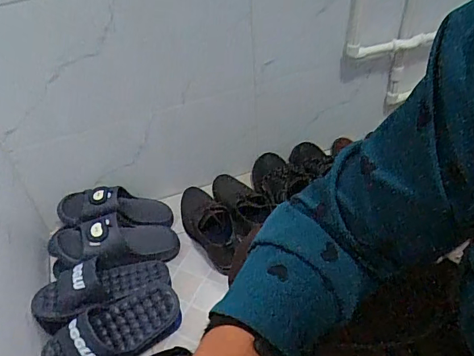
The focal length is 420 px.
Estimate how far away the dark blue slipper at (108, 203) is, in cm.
103.0
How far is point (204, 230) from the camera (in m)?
0.98
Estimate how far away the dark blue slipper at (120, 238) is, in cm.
95.1
